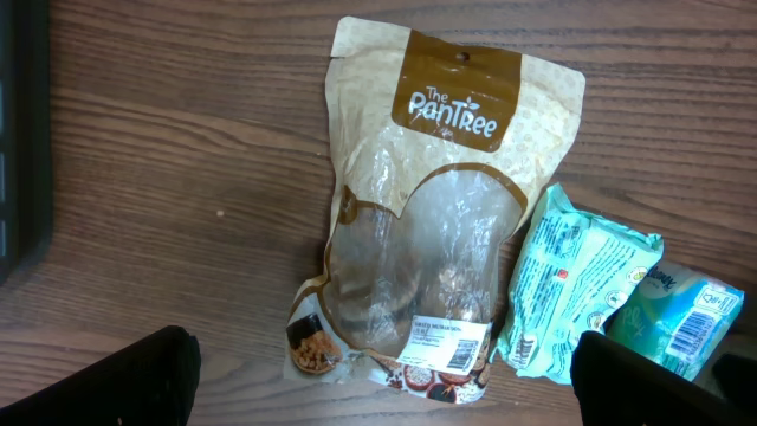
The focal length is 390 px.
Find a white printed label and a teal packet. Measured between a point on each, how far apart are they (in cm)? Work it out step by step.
White printed label: at (442, 347), depth ≈ 22.9 cm
Teal packet: at (587, 258), depth ≈ 22.6 cm
Offset in the image plane ≈ 10.0 cm
Depth offset = 22.9 − 22.6 = 0.3 cm
Total distance = √(offset in the image plane² + depth offset²) = √(10.0² + 0.3²) = 10.0 cm
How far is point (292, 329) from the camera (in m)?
0.23
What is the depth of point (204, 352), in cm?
26.9
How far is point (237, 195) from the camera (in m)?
0.25
